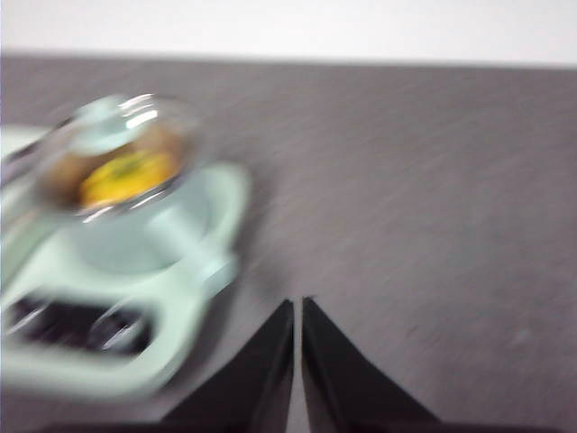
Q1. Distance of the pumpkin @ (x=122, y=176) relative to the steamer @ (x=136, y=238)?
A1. 76 millimeters

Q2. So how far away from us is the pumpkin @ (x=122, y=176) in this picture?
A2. 387 millimeters

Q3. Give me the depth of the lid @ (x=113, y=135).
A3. 344 millimeters

